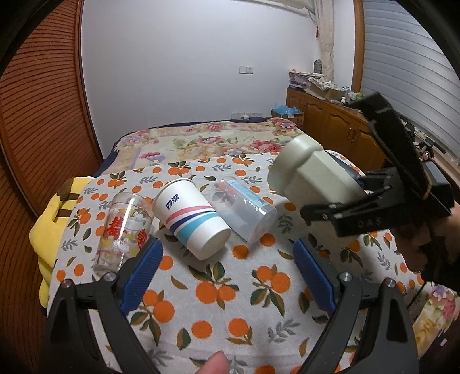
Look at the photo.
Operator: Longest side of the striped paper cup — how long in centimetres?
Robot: 10.0 cm
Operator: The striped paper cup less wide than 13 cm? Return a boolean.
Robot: true
